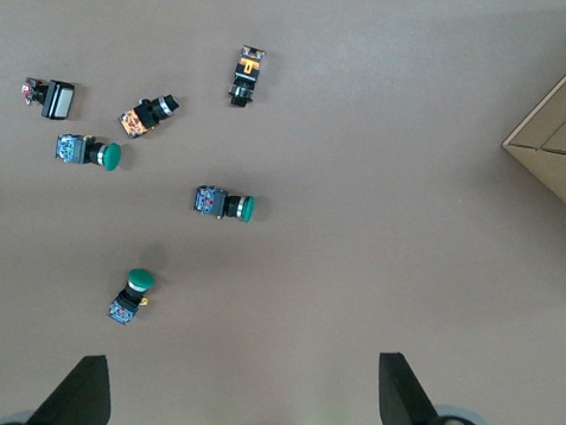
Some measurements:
<question>What's the camera's distance to the point at (127,78)? Use a full sentence.</question>
<answer>The estimated depth of the point at (127,78) from the camera is 24.1 inches.</answer>
<question>How far off is the point at (451,372) from whoever took this picture? Use a full sentence.</question>
<answer>The distance from the camera to the point at (451,372) is 27.8 inches.</answer>
<question>nearer the camera? the point at (469,54) or the point at (195,412)
Use a full sentence.</question>
<answer>Comparing the point at (469,54) and the point at (195,412), the smaller distance from the camera belongs to the point at (469,54).</answer>
<question>What distance is the point at (65,184) from the camera at? Tell me briefly.</question>
<answer>The point at (65,184) is at a depth of 25.5 inches.</answer>
<question>For this image, determine the depth of the point at (204,262). Tell me briefly.</question>
<answer>The point at (204,262) is at a depth of 26.5 inches.</answer>
